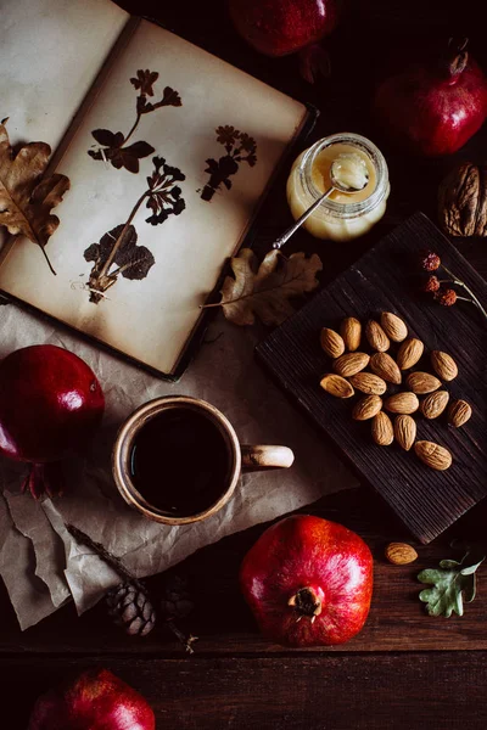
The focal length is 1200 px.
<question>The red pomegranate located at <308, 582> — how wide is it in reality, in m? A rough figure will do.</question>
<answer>about 0.08 meters</answer>
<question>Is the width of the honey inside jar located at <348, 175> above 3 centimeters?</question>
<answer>yes</answer>
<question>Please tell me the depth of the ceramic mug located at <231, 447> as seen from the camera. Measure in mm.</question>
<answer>about 713 millimeters</answer>
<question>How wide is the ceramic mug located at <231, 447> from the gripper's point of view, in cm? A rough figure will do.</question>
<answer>about 8 centimeters</answer>
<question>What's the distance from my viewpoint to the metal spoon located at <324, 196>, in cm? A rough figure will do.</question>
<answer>about 75 centimeters</answer>
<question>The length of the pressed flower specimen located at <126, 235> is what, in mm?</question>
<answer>about 104 millimeters</answer>
